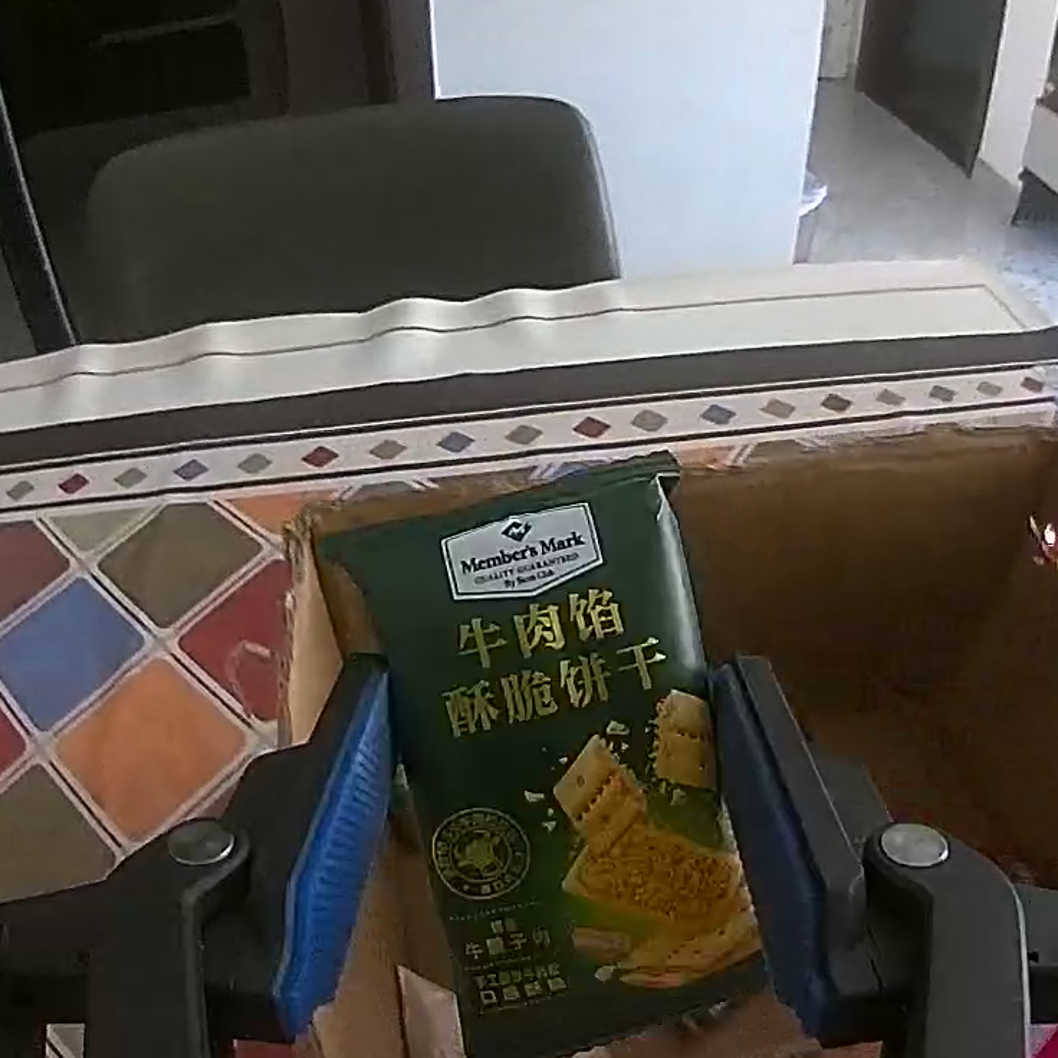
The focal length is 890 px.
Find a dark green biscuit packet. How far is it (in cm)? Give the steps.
Position in the image: (536, 628)
Edges: (413, 806), (710, 719)
Span in the image = sqrt((710 - 413)^2 + (806 - 719)^2) = 309 px
True span: about 4.1 cm
Distance from the camera = focal length * true span / span in the image = 890 * 4.1 / 309 = 11.8 cm
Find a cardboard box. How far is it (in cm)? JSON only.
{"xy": [904, 608], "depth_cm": 27.2}
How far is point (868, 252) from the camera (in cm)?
212.5
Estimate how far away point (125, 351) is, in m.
0.526
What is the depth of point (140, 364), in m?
0.515
